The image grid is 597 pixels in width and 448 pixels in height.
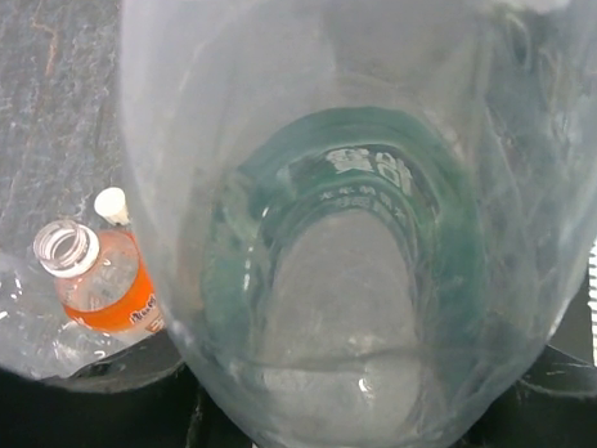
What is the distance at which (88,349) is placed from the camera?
0.49 m

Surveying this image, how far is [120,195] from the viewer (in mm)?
536

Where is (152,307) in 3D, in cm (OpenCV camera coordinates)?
(-9.2, 5.3, 33.3)

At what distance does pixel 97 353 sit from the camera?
0.49 meters

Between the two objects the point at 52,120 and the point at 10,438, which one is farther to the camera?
the point at 52,120

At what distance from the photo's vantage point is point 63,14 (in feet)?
2.36

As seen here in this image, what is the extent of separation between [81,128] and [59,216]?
4.67 inches

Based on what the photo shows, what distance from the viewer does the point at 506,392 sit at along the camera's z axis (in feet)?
0.22

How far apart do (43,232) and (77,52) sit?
0.48 metres

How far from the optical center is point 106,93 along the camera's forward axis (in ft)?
2.09

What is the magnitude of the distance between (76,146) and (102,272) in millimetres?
358

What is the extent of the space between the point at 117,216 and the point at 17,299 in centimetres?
17.2

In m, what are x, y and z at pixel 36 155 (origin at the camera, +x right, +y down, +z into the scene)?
(-0.302, -0.080, 0.611)

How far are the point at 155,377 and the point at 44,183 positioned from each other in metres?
0.58

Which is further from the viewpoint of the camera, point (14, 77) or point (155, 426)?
point (14, 77)

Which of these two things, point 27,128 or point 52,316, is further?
point 27,128

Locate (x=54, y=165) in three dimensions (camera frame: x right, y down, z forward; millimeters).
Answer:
(-276, -67, 599)

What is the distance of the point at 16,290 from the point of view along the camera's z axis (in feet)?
1.22

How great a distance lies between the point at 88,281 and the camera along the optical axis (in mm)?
298

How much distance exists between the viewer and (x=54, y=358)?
49.3cm

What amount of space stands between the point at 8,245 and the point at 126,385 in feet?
1.86

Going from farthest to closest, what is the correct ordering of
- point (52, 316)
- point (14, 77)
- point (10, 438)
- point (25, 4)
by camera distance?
point (25, 4)
point (14, 77)
point (52, 316)
point (10, 438)

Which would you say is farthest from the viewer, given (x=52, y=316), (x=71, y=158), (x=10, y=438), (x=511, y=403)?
(x=71, y=158)
